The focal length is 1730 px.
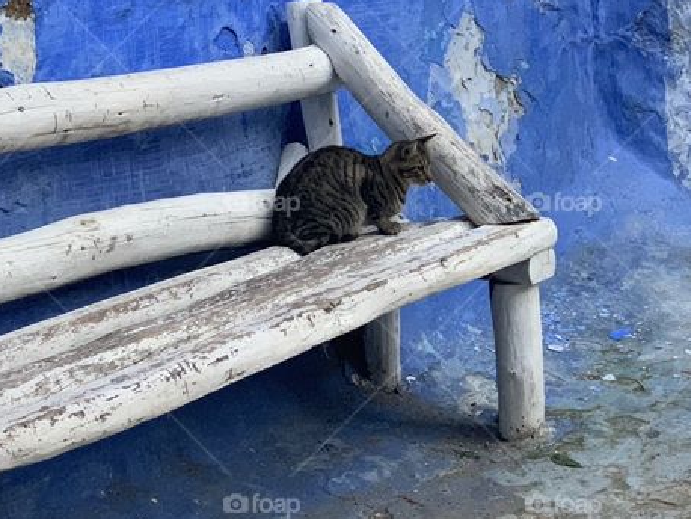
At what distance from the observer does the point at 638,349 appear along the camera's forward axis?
559 cm

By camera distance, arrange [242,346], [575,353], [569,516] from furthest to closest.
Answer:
[575,353], [569,516], [242,346]

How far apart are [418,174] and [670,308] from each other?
1.56m

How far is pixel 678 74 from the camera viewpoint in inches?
264

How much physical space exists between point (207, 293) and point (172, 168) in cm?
53

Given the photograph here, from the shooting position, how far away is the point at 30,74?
4.15m

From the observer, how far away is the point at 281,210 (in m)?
4.71

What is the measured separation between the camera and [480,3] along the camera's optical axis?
5.90 metres

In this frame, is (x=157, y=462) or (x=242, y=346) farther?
(x=157, y=462)

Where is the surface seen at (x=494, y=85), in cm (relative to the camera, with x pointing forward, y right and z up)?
(599, 51, 60)

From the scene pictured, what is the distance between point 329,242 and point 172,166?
466 mm

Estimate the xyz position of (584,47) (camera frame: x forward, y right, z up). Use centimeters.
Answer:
(660, 90, 80)

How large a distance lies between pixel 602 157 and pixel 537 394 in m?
1.92

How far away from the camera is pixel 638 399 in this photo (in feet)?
17.0

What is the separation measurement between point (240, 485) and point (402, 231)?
32.5 inches

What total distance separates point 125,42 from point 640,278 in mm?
2423

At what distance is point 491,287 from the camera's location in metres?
4.81

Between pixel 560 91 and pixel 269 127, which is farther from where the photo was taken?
pixel 560 91

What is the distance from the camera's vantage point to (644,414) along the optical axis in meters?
5.06

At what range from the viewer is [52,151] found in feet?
13.8

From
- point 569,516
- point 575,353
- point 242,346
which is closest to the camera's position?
point 242,346

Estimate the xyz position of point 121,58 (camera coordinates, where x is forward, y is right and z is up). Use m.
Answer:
(4.43, -0.58, 0.52)

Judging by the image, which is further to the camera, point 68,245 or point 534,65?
point 534,65
